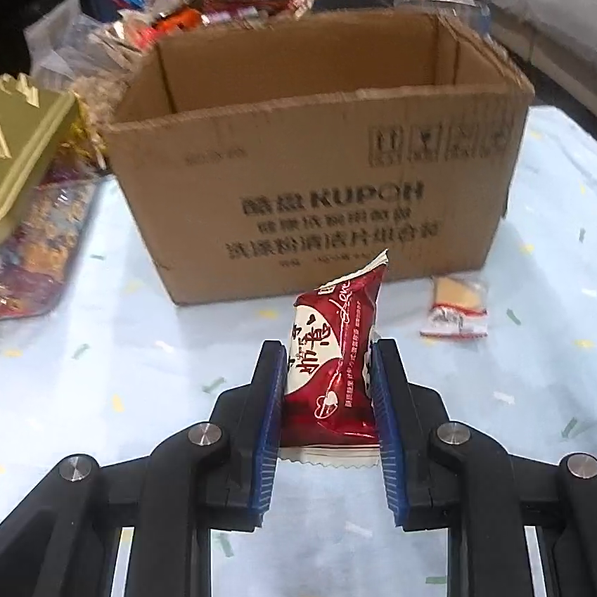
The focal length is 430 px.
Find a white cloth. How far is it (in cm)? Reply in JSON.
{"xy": [326, 591], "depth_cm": 16.8}
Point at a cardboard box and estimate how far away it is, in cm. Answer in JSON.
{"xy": [271, 157], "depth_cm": 21.7}
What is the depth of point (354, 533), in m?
0.191
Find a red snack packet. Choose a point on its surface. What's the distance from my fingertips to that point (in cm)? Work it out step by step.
Where the fingertips would meet: pixel (326, 355), depth ~ 13.1 cm
Red snack packet: pixel (326, 404), depth ~ 10.2 cm
Ahead = object depth - fingertip depth = 10.2 - 13.1 = -2.9 cm
Right of the fingertips ~ 0.0 cm
Down from the fingertips ~ 0.5 cm
Total distance = sqrt(ahead**2 + right**2 + down**2) = sqrt((-2.9)**2 + 0.0**2 + 0.5**2) = 2.9 cm
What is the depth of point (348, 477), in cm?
21.4
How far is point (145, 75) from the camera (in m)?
0.268
